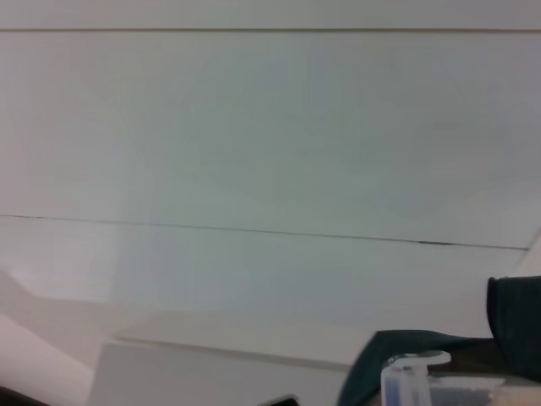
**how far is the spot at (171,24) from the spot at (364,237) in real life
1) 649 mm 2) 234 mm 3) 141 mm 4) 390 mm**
4

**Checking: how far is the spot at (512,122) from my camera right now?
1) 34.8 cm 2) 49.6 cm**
2

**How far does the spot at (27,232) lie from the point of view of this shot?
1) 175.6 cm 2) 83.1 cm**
2

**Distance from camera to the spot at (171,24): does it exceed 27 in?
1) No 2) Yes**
1

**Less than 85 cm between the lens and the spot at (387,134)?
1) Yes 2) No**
1

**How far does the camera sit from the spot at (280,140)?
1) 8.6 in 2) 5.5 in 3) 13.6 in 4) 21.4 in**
4

